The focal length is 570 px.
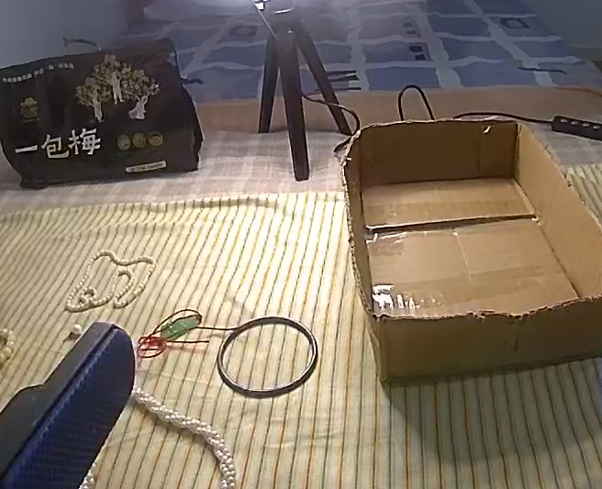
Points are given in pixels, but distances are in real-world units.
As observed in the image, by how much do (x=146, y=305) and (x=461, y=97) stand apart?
0.509m

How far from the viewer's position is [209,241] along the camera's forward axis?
1.685 ft

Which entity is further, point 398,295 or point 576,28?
point 576,28

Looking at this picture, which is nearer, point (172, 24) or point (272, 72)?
point (272, 72)

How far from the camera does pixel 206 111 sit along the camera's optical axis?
76.0 centimetres

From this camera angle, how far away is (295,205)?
54.5cm

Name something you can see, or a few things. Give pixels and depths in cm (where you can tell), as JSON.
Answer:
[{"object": "black ring", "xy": [265, 354]}, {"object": "open cardboard box", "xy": [479, 242], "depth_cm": 46.3}]

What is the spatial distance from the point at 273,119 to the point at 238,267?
1.000 ft

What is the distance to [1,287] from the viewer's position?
1.572ft

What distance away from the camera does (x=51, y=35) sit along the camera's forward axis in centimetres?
100.9

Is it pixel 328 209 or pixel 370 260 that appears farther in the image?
pixel 328 209

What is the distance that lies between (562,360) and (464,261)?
12.8 centimetres

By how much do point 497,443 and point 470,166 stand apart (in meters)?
0.307

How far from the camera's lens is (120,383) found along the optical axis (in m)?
0.107

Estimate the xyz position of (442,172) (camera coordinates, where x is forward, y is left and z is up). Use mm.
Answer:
(544, -140, 70)

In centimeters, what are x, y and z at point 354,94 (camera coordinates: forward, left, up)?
(76.4, -7.4, 20.9)

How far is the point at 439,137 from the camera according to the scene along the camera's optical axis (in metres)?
0.528

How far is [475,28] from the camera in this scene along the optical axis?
1077mm
